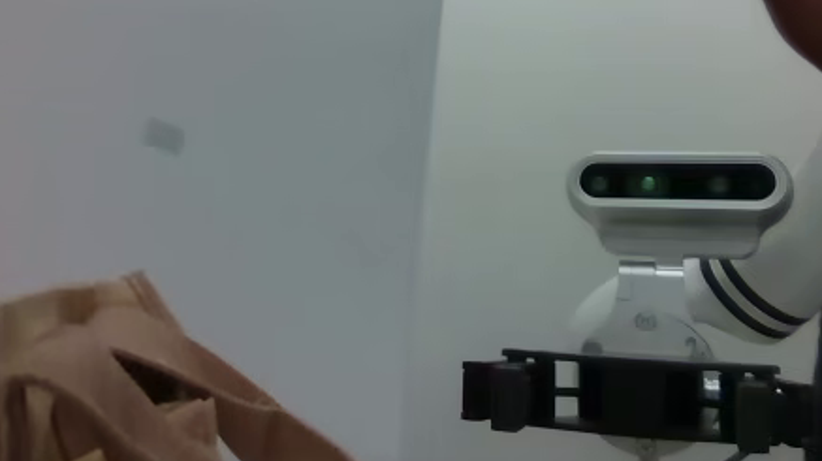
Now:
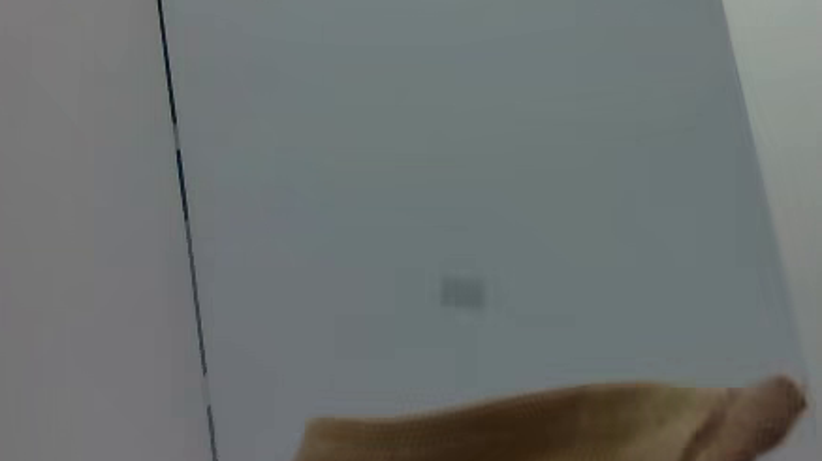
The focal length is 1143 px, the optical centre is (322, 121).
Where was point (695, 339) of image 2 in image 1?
[351, 228]
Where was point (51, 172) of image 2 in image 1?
out of view
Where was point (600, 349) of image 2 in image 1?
[275, 219]
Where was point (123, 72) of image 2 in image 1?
out of view
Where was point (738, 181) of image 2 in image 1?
[421, 114]
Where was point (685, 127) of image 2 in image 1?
[395, 58]
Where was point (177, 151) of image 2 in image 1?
out of view
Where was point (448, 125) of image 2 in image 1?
out of view
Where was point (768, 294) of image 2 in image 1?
[416, 207]
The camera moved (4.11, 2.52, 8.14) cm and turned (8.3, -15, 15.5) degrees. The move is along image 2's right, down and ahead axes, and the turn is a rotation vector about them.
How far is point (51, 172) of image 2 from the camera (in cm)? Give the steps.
Same point in image 1: out of view, so can't triangulate
Depth by eye ≈ 68.2 cm
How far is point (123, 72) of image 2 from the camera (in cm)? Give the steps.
Same point in image 1: out of view, so can't triangulate
Depth by eye ≈ 77.1 cm
